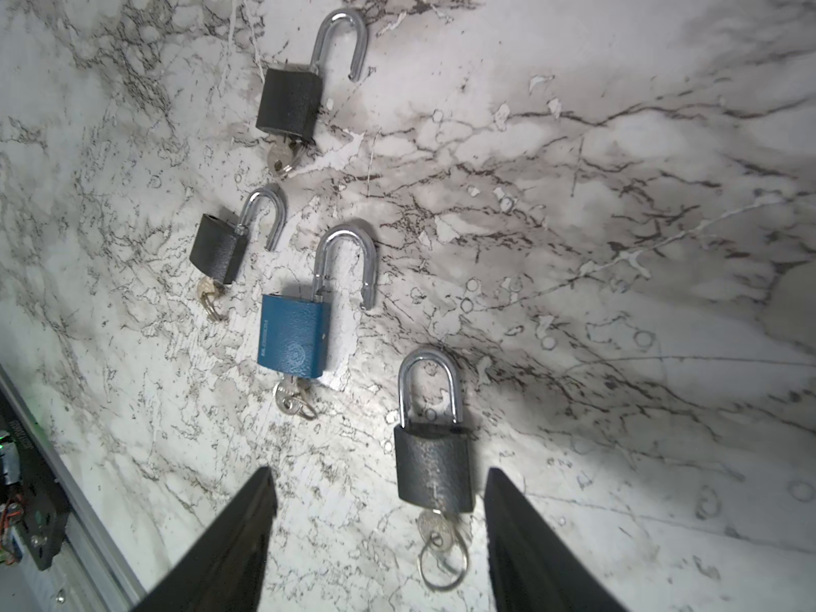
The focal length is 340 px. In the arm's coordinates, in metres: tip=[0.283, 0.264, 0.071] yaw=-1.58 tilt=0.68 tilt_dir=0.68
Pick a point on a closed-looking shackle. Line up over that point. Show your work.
Closed-looking shackle: pixel (425, 353)
Going straight down, the gripper lands at: (432, 434)
Error right in the image ≈ -0.005 m
Error up in the image ≈ 0.029 m
Image right, in the arm's axes = (cos(yaw), sin(yaw)) = (cos(-1.58), sin(-1.58)) = (-0.009, -1.000)
Image up, in the arm's axes = (-sin(yaw), cos(yaw)) = (1.000, -0.009)
Move = error right · image right + error up · image up = -0.005 · (-0.009, -1.000) + 0.029 · (1.000, -0.009) = (0.029, 0.005) m
Target = tip + move = (0.283, 0.264) + (0.029, 0.005) = (0.312, 0.269) m
Distance to move = √(0.029² + 0.005²) = 0.029 m
Already lined up (within 0.02 m)? 0.029 ≥ 0.02, so no
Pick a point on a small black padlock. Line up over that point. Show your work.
Small black padlock: pixel (429, 444)
Going straight down, the gripper lands at: (432, 434)
Error right in the image ≈ -0.002 m
Error up in the image ≈ -0.004 m
Image right, in the arm's axes = (cos(yaw), sin(yaw)) = (cos(-1.58), sin(-1.58)) = (-0.009, -1.000)
Image up, in the arm's axes = (-sin(yaw), cos(yaw)) = (1.000, -0.009)
Move = error right · image right + error up · image up = -0.002 · (-0.009, -1.000) + (-0.004) · (1.000, -0.009) = (-0.004, 0.002) m
Target = tip + move = (0.283, 0.264) + (-0.004, 0.002) = (0.279, 0.266) m
Distance to move = √((-0.004)² + 0.002²) = 0.004 m
Already lined up (within 0.02 m)? 0.004 < 0.02, so yes
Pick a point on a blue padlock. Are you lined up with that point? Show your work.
Blue padlock: pixel (292, 347)
Going straight down, the gripper lands at: (432, 434)
Error right in the image ≈ -0.069 m
Error up in the image ≈ 0.029 m
Image right, in the arm's axes = (cos(yaw), sin(yaw)) = (cos(-1.58), sin(-1.58)) = (-0.009, -1.000)
Image up, in the arm's axes = (-sin(yaw), cos(yaw)) = (1.000, -0.009)
Move = error right · image right + error up · image up = -0.069 · (-0.009, -1.000) + 0.029 · (1.000, -0.009) = (0.030, 0.069) m
Target = tip + move = (0.283, 0.264) + (0.030, 0.069) = (0.313, 0.333) m
Distance to move = √(0.030² + 0.069²) = 0.075 m
Lined up (within 0.02 m)? 0.075 ≥ 0.02, so no
